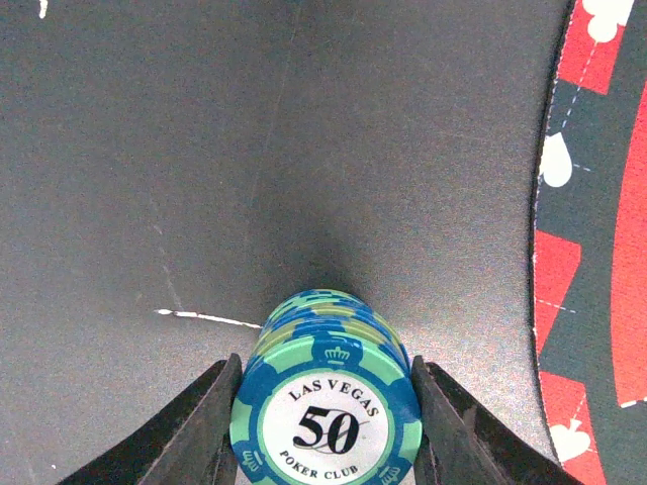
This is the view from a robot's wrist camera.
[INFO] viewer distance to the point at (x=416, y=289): 0.12 m
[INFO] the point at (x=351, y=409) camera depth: 0.08 m
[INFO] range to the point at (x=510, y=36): 0.11 m
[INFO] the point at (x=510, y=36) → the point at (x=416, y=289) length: 0.08 m
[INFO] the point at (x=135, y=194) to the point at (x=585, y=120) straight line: 0.13 m
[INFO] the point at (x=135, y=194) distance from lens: 0.12 m
